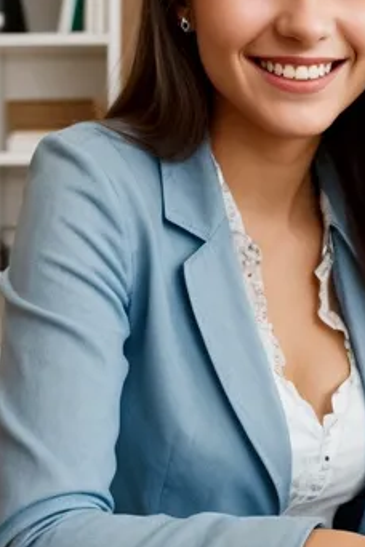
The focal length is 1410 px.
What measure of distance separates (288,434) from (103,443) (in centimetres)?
24

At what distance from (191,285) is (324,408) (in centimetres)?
22

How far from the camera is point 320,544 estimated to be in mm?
930

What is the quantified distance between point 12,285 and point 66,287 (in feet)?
0.18

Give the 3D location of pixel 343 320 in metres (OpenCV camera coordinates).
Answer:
(0.16, 0.05, 1.41)

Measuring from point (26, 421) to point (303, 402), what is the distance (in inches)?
14.4

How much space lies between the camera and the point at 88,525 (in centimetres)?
100

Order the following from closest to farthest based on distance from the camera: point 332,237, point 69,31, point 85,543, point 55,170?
point 85,543 → point 55,170 → point 332,237 → point 69,31

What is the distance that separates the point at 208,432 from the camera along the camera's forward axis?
1.23 meters

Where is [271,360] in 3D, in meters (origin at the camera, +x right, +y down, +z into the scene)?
(0.08, 0.08, 1.35)

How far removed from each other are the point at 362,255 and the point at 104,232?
1.18 ft

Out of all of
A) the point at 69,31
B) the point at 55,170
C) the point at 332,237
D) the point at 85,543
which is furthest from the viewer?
the point at 69,31

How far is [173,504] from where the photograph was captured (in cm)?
127

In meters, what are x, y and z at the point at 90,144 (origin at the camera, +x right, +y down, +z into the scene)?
(-0.08, -0.12, 1.27)

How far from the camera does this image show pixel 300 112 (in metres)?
1.33

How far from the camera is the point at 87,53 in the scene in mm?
3878

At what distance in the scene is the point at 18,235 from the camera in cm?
121

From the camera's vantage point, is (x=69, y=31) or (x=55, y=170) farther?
(x=69, y=31)

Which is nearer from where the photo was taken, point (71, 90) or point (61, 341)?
point (61, 341)

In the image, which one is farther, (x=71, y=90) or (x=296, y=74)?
(x=71, y=90)

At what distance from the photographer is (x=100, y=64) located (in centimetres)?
388

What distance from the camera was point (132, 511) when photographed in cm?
129

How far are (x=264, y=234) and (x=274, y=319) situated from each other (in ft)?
0.32
